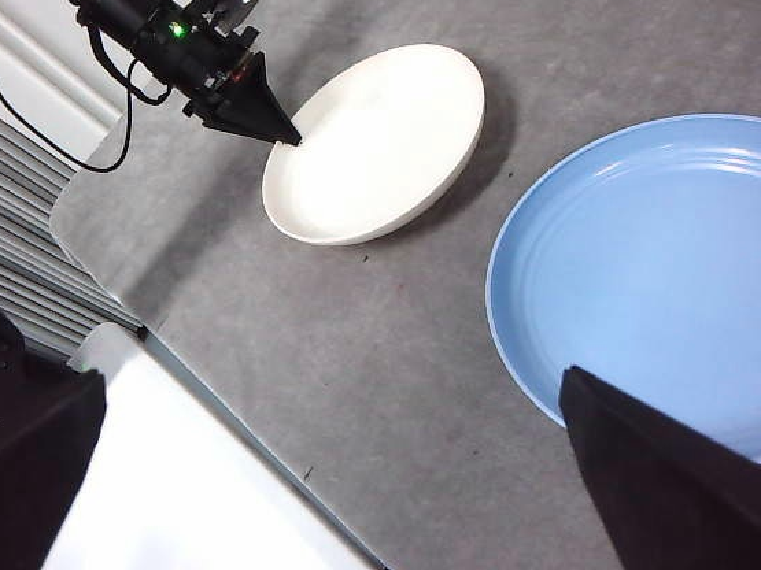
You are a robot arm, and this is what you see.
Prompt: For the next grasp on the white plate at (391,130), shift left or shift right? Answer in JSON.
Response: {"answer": "right"}

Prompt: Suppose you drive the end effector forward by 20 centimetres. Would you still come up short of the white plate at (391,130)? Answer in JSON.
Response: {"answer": true}

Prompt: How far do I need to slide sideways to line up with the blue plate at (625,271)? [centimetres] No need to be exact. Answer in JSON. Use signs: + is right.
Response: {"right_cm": 17}

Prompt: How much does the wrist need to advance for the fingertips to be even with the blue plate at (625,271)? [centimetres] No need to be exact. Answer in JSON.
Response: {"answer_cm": 22}

